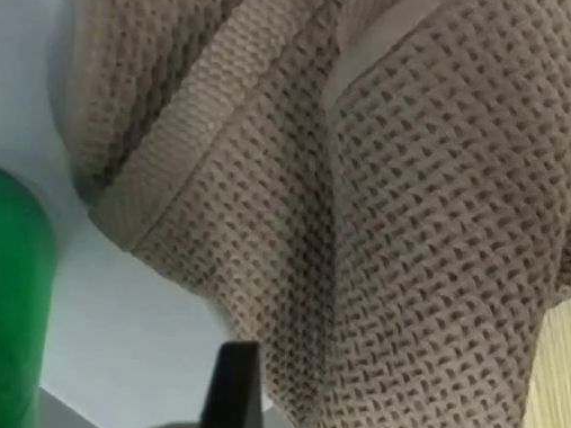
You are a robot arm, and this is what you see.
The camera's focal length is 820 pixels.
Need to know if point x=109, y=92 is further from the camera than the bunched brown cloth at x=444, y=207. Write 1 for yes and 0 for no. 1
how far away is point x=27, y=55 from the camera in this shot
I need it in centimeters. Approx. 25.4 centimeters.
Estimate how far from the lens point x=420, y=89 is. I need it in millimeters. Approx. 192 millimeters.
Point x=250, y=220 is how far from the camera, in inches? Approx. 9.6 inches.
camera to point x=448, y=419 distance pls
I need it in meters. Approx. 0.205 meters.
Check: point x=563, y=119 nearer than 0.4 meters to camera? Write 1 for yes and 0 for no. 1
